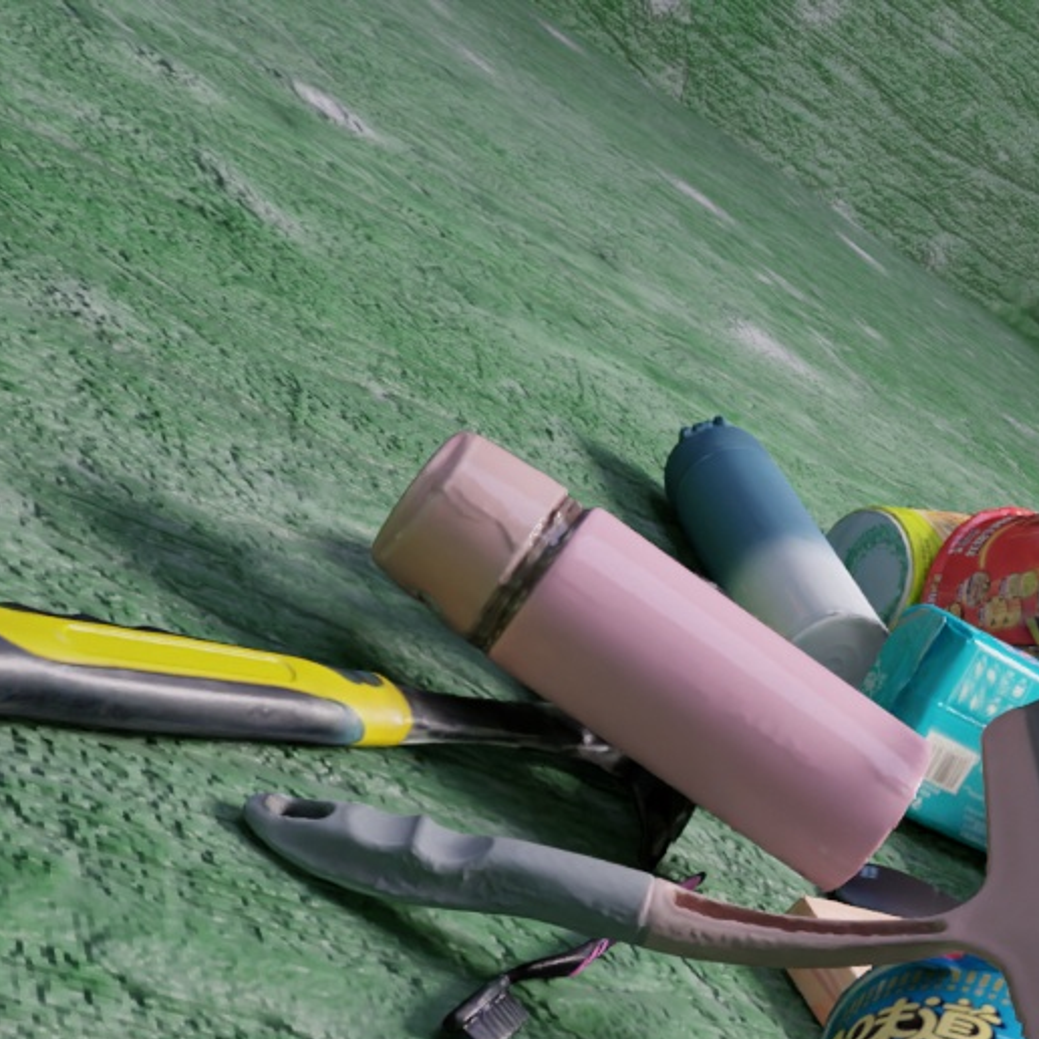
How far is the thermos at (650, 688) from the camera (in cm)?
64.8
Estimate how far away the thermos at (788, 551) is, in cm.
96.1
